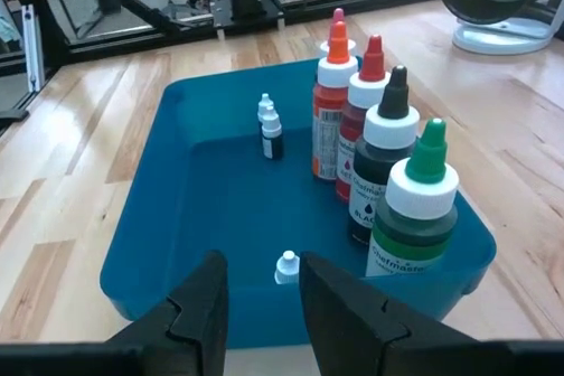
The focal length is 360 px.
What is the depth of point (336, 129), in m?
0.269
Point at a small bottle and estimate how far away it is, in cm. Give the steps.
Pixel: (271, 137)
Edge pixels: (269, 106), (273, 159)
Size in pixels = sqrt((273 - 269)^2 + (159 - 106)^2) = 53 px
Real size: about 5.0 cm
Distance from the camera = focal length * real size / size in pixels = 360 * 5.0 / 53 = 34.0 cm
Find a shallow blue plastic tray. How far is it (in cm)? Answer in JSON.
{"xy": [226, 200], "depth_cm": 31.5}
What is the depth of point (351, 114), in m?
0.237
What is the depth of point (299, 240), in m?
0.270
